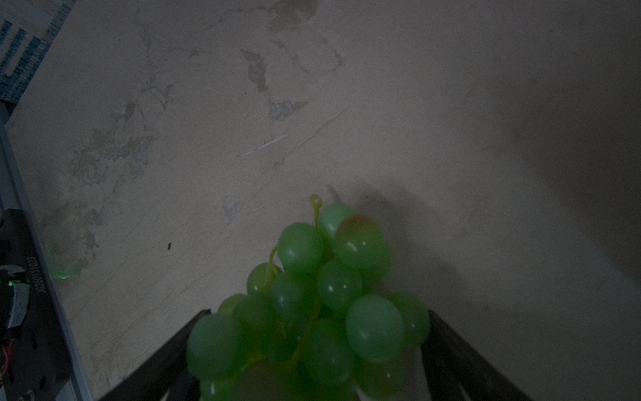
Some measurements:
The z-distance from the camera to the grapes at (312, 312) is 3.2 in.
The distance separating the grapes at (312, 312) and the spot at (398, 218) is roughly 2.4 in.
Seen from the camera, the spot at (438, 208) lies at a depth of 4.3 in.
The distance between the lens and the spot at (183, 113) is 7.3 in.
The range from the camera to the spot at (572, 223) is 3.6 in.
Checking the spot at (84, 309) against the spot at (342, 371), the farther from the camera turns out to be the spot at (84, 309).
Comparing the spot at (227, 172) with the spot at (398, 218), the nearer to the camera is the spot at (398, 218).
